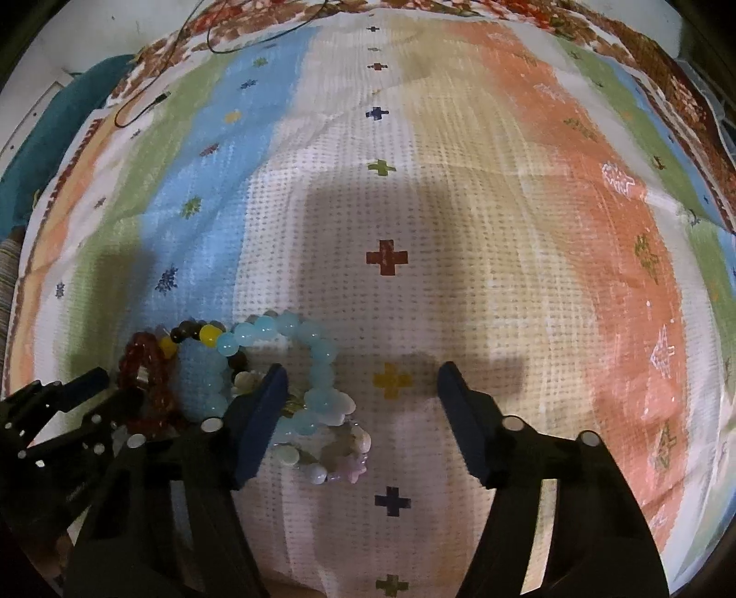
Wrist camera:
Question: Say the depth of the surface at (546, 132).
A) 7.9 centimeters
B) 3.9 centimeters
C) 16.1 centimeters
Answer: C

Question: Say the depth of the surface at (187, 365).
A) 4.5 centimeters
B) 13.4 centimeters
C) 2.6 centimeters
D) 7.7 centimeters
Answer: B

Question: Say the depth of the surface at (396, 372).
A) 12.1 centimeters
B) 5.7 centimeters
Answer: A

Question: Say the depth of the surface at (217, 381).
A) 12.9 centimeters
B) 18.2 centimeters
Answer: A

Question: Say the depth of the surface at (221, 336).
A) 41.6 centimeters
B) 23.1 centimeters
C) 12.8 centimeters
Answer: C

